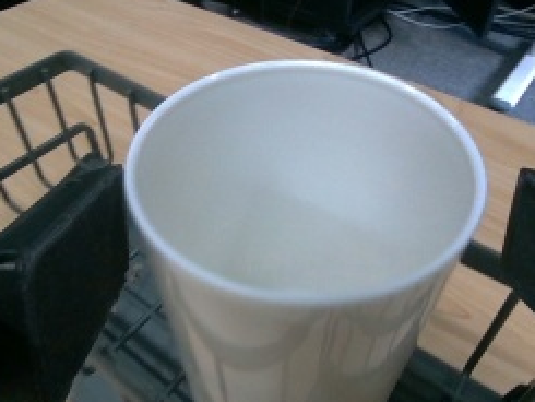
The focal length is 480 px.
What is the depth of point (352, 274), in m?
0.145
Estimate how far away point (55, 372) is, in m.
0.068
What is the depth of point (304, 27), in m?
1.477
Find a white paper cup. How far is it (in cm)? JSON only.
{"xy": [302, 239], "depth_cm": 14.8}
